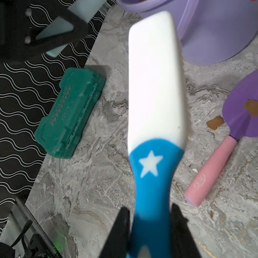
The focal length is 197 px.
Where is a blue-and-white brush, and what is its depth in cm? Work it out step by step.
Pixel: (153, 80)
Opposite edges: (127, 148), (184, 150)
Apparent span = √((184 − 127)² + (150 − 148)²) = 57 px
Physical span ≈ 3.0 cm
Depth = focal length × physical span ÷ apparent span = 197 × 3.0 ÷ 57 = 10.4 cm
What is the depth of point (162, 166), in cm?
9.0
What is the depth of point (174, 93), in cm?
10.7
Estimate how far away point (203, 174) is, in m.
0.270
